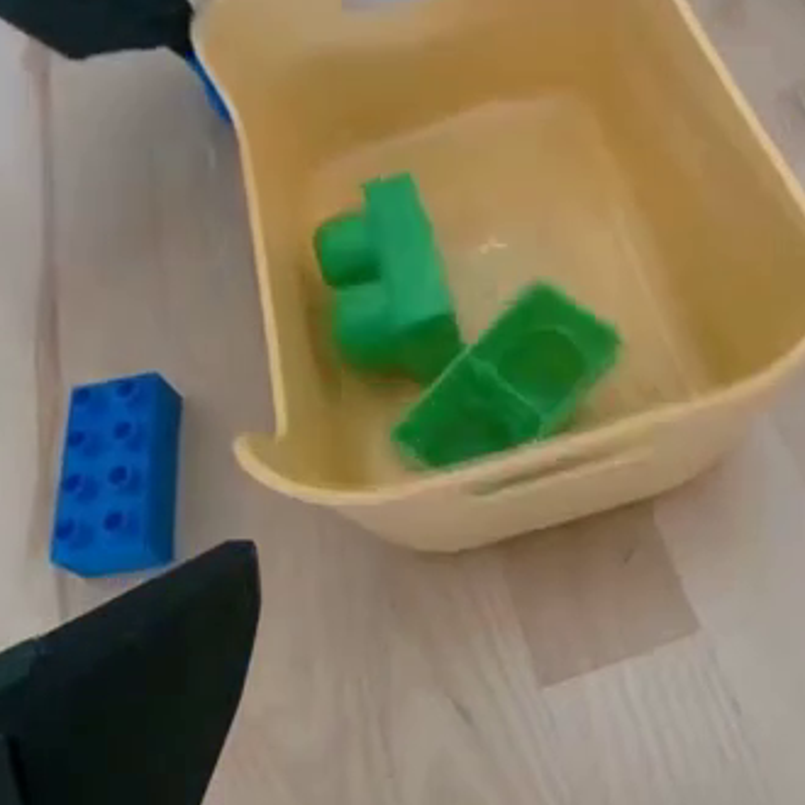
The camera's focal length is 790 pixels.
Measured along the approach axis, the fingertips are short of the blue block at x=113, y=525 by 0.11 m.
Taken left-right from the claw, the blue block at x=113, y=525 is located 0.12 m to the left.
To bring the jaws onto the yellow-orange bin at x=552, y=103 vertically in the wrist view, the gripper should travel 0.07 m up.
